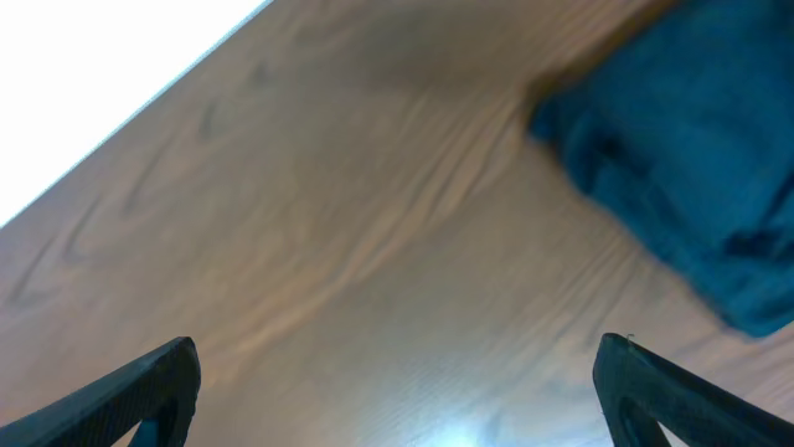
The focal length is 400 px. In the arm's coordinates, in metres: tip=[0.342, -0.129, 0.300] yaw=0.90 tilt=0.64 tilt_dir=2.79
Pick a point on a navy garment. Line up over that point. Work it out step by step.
Navy garment: at (668, 129)
Going straight down, the gripper lands at: (465, 311)
Gap right in the image ≈ 0.179 m
Gap up in the image ≈ 0.159 m
Image right, in the arm's axes = (cos(yaw), sin(yaw)) = (cos(0.90), sin(0.90)) = (0.622, 0.783)
Image up, in the arm's axes = (-sin(yaw), cos(yaw)) = (-0.783, 0.622)
Move = gap right × image right + gap up × image up = 0.179 × (0.622, 0.783) + 0.159 × (-0.783, 0.622) = (-0.013, 0.239) m
Target = tip + move = (0.342, -0.129) + (-0.013, 0.239) = (0.329, 0.110) m
Distance to move = √((-0.013)² + 0.239²) = 0.239 m
Lined up to begin with (within 0.02 m)? 0.239 ≥ 0.02, so no
